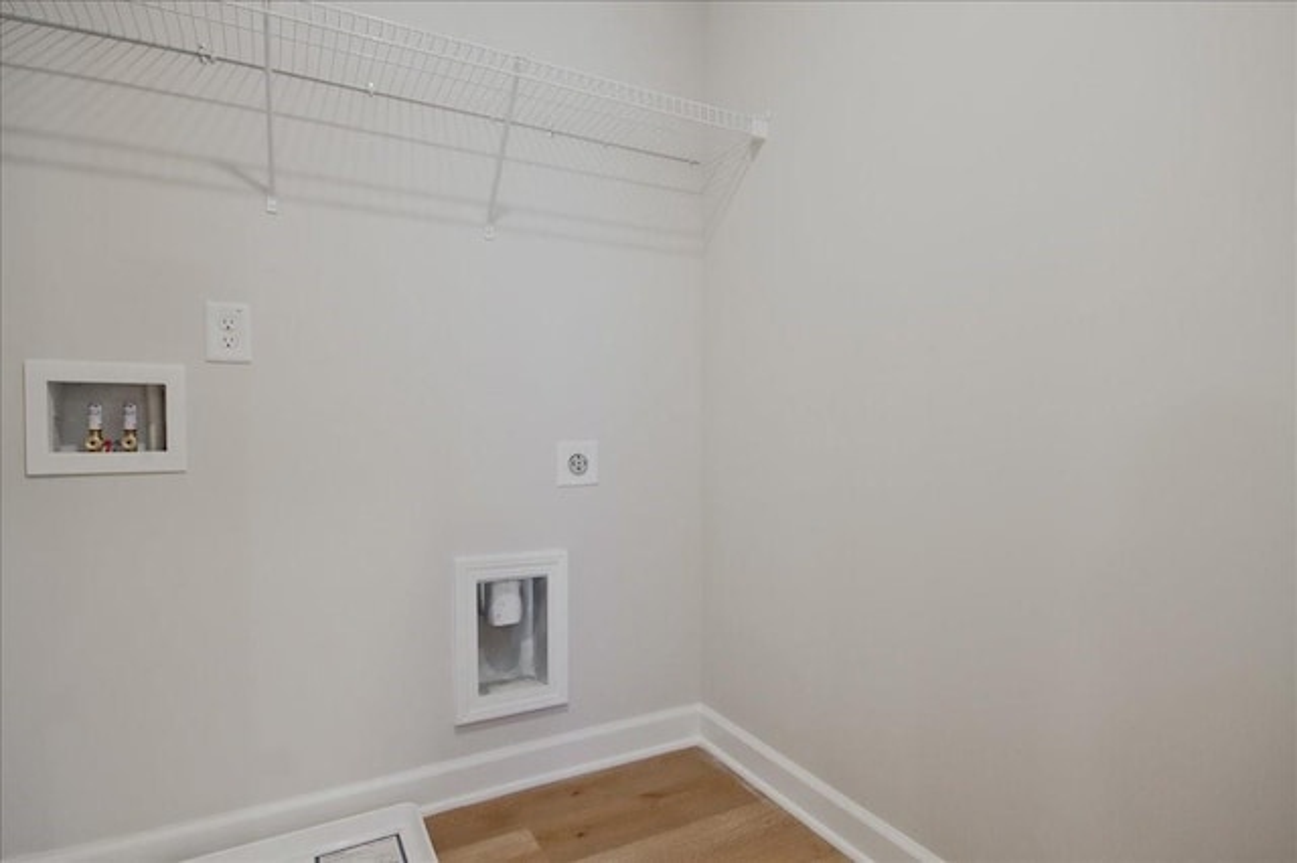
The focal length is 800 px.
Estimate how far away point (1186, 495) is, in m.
1.16
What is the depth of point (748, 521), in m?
1.95
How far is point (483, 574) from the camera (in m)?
1.82
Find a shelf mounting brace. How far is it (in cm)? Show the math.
Pixel: (503, 146)
Edge pixels: (487, 238), (519, 57)
Size in the image = sqrt((519 - 487)^2 + (238 - 57)^2) = 184 px
True size ≈ 38.6 cm
Depth = focal length * true size / size in the image = 800 * 38.6 / 184 = 167.8 cm
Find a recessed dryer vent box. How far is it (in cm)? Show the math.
Pixel: (509, 635)
Edge pixels: (499, 716), (519, 556)
Size in the image = sqrt((519 - 499)^2 + (716 - 556)^2) = 161 px
True size ≈ 38.4 cm
Depth = focal length * true size / size in the image = 800 * 38.4 / 161 = 190.8 cm
